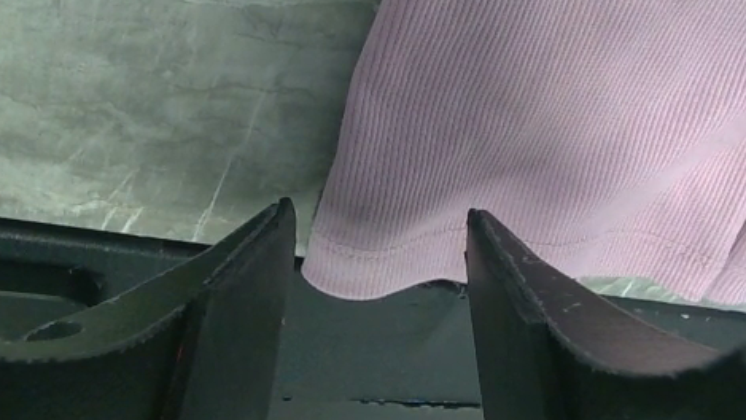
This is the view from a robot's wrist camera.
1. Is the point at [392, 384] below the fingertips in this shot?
Yes.
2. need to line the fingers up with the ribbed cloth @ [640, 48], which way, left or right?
From what I can see, right.
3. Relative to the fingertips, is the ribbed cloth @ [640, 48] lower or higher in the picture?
In the picture, the ribbed cloth @ [640, 48] appears higher than the fingertips.
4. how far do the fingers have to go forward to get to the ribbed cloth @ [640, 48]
Roughly 1.2 inches.
